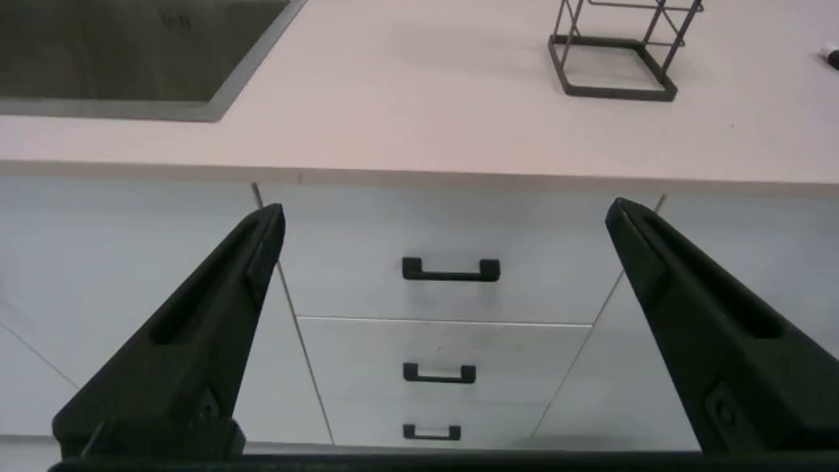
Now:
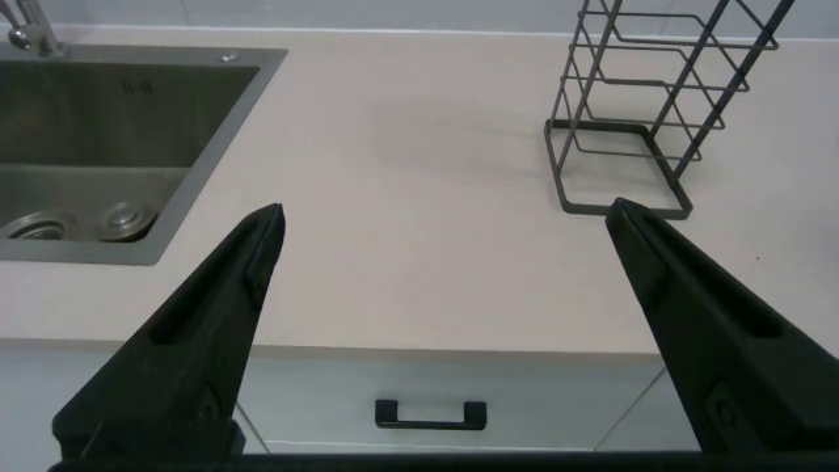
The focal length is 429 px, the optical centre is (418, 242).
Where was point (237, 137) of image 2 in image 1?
[275, 45]
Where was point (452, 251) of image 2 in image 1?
[471, 115]
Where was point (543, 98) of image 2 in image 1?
[545, 20]
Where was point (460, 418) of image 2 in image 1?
[477, 271]
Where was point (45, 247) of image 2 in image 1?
[117, 108]
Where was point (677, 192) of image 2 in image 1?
[664, 83]
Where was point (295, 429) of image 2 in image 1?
[327, 294]
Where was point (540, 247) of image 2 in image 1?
[547, 115]
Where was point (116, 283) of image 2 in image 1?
[182, 130]
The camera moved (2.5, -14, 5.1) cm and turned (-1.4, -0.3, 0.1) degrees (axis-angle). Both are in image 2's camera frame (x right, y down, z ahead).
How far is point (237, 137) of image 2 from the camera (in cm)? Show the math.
Match in image 1: (275, 45)
Lens distortion: small
With the camera's turn undone = (275, 45) rotated by (1.4, 0.3, -0.1) degrees = (275, 33)
Parallax in y = 33 − 137 = -104 px
Pixels from centre = 33 − 242 = -209 px
Depth = (focal length × move down − pixels from centre × move ahead) / parallax = (429 × (-14) − (-209) × 5.1) / (-104) = (-6006 − (-1065.9)) / (-104) = -4940.1 / (-104) = 47.5 cm
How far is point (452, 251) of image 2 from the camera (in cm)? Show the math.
Match in image 1: (471, 115)
Lens distortion: small
With the camera's turn undone = (471, 115) rotated by (1.4, 0.3, -0.1) degrees = (473, 103)
Parallax in y = 103 − 251 = -148 px
Pixels from centre = 103 − 242 = -139 px
Depth = (focal length × move down − pixels from centre × move ahead) / parallax = (429 × (-14) − (-139) × 5.1) / (-148) = (-6006 − (-708.9)) / (-148) = -5297.1 / (-148) = 35.8 cm
